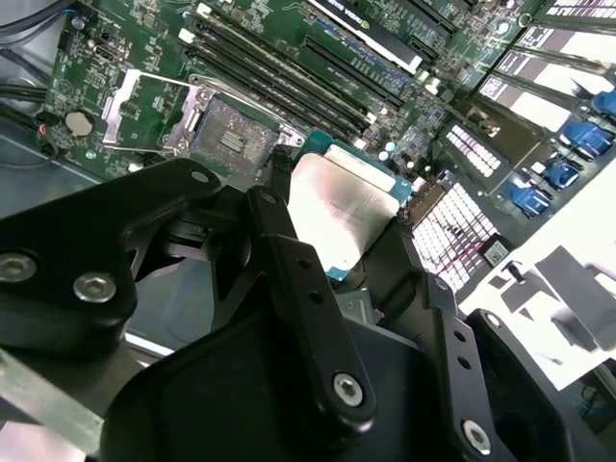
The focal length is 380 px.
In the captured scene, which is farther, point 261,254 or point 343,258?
point 343,258

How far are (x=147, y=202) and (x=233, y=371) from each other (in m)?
0.045

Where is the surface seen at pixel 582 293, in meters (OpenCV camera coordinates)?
(0.236, 0.054, 0.322)

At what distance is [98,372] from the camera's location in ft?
0.200

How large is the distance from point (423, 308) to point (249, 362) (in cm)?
5.8

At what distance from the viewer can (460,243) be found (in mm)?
265

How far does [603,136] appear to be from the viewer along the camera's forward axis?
19.8 cm

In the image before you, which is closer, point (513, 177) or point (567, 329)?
point (513, 177)

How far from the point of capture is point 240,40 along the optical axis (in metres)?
0.282

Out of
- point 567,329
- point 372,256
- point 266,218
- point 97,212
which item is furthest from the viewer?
point 567,329

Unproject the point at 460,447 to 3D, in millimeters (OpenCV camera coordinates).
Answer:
(26, 36, 63)

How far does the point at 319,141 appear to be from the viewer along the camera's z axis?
135 millimetres

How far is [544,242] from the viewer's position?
19.9 cm

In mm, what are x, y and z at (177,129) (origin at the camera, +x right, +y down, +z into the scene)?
(-105, -81, 310)

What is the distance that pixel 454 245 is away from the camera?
0.269 meters

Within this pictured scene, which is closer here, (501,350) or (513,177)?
(501,350)

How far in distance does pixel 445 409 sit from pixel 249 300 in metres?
0.047

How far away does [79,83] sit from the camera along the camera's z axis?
0.989 feet

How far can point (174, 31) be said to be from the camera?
283mm

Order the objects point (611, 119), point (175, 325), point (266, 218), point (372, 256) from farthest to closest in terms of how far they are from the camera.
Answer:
point (175, 325)
point (611, 119)
point (372, 256)
point (266, 218)

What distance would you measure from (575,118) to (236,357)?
231 millimetres

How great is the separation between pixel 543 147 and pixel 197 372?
22.8 centimetres

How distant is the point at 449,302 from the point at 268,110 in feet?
0.801
